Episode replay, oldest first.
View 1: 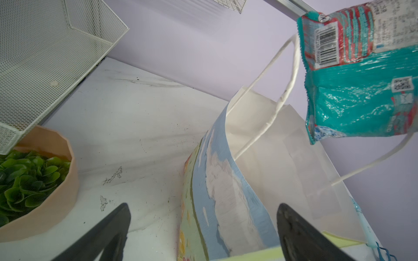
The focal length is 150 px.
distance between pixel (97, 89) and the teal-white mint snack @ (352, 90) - 22.3 inches
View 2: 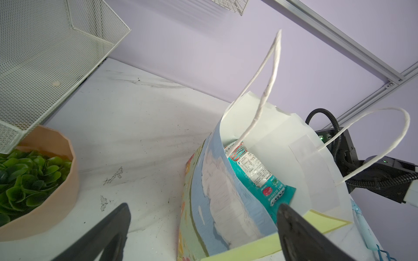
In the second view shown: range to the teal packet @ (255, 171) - 10.8 inches
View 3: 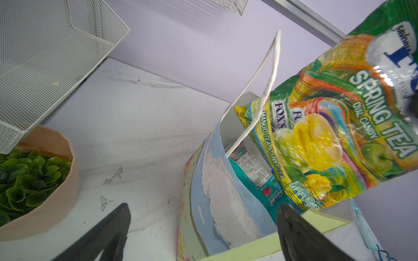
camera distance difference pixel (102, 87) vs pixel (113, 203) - 6.4 inches
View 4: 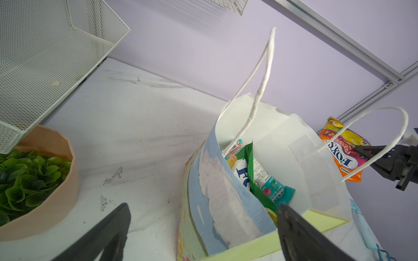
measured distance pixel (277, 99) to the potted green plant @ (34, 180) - 32.2 inches
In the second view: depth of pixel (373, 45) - 21.6 inches
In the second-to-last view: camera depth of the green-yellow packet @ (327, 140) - 5.2 inches
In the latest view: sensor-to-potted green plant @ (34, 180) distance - 7.5 inches
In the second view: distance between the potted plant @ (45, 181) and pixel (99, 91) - 12.6 inches
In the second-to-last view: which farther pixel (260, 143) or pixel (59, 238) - Pixel (59, 238)
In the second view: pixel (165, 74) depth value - 25.1 inches
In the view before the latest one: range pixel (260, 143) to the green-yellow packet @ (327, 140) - 2.4 inches
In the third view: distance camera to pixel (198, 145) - 18.8 inches
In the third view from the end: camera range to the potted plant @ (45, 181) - 8.0 inches
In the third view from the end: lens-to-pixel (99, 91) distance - 17.7 inches
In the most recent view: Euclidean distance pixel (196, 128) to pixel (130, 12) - 16.7 inches
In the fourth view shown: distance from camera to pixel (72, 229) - 10.0 inches
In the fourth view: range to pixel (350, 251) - 18.4 inches
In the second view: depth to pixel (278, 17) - 19.3 inches
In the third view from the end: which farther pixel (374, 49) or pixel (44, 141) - Pixel (374, 49)
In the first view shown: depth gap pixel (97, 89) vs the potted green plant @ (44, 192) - 10.1 inches
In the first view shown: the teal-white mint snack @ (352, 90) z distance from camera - 5.0 inches
